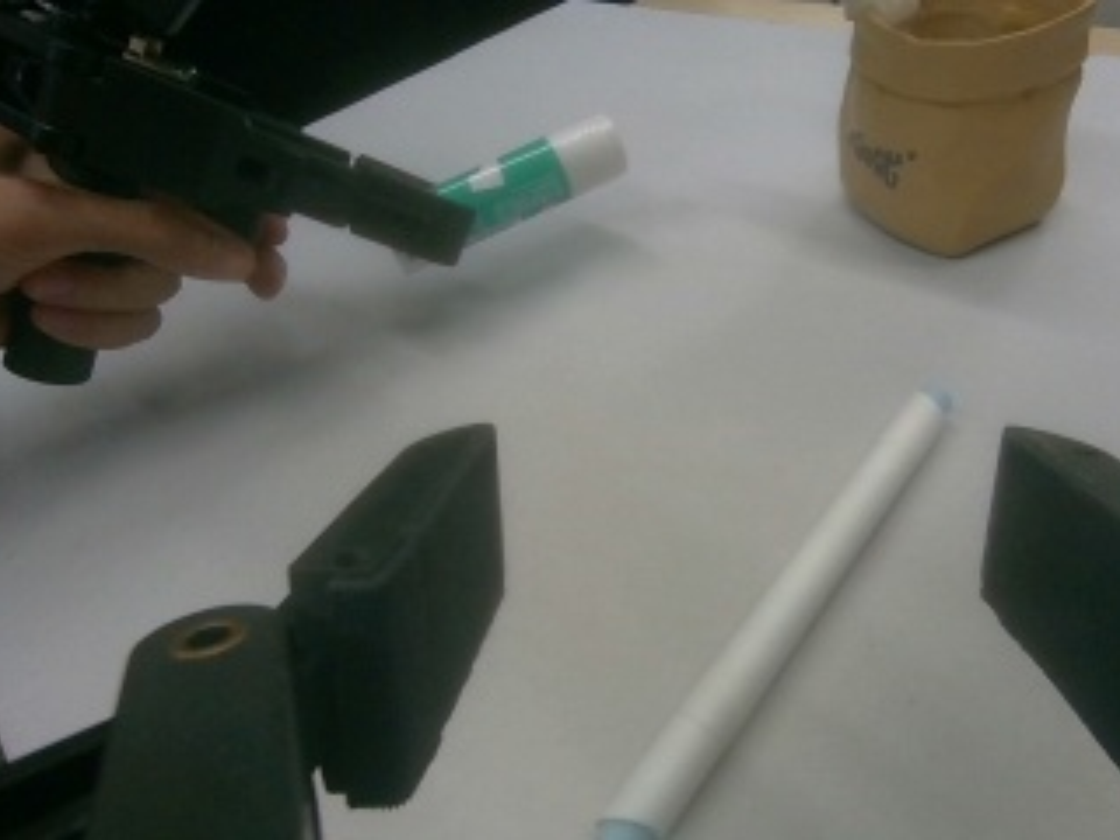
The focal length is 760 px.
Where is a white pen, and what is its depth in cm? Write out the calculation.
Pixel: (820, 568)
Opposite edges: (756, 605), (802, 637)
Apparent size = √((802 − 756)² + (637 − 605)²) = 56 px
Real size ≈ 1.3 cm
Distance = focal length × real size ÷ apparent size = 760 × 1.3 ÷ 56 = 17.6 cm
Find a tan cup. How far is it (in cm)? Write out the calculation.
Pixel: (960, 117)
Opposite edges: (841, 129), (1065, 129)
Apparent size = 1065 − 841 = 224 px
Real size ≈ 7.6 cm
Distance = focal length × real size ÷ apparent size = 760 × 7.6 ÷ 224 = 25.8 cm
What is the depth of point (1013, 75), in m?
0.231
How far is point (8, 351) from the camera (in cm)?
25.7
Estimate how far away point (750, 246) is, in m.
0.307
